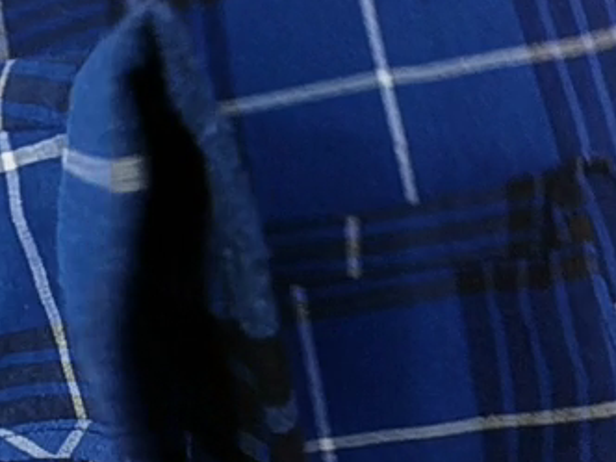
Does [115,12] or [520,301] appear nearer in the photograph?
[520,301]

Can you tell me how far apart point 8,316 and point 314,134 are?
0.338ft

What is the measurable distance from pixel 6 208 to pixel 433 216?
122 millimetres

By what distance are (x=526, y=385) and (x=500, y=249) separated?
0.04m

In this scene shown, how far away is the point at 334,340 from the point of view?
174mm

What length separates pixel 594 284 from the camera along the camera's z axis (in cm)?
15.2

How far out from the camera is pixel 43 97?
0.569 feet

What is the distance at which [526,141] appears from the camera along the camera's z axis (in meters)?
0.17

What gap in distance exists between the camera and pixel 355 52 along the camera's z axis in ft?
0.59

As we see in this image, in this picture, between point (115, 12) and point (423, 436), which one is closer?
point (423, 436)

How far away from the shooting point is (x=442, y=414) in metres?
0.17

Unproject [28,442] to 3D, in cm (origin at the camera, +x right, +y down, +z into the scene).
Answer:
(-7.9, 6.1, 16.4)

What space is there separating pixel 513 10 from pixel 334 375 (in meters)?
0.12

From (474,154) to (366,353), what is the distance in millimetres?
62

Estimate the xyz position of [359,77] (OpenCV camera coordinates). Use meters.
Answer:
(0.015, -0.044, 0.181)

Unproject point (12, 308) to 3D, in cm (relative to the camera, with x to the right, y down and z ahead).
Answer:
(-8.5, 2.3, 16.9)

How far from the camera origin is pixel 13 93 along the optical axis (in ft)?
0.58

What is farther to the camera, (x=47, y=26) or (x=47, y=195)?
(x=47, y=26)

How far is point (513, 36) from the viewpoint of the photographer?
0.570ft

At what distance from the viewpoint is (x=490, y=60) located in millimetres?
174

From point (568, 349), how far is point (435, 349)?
0.04 metres
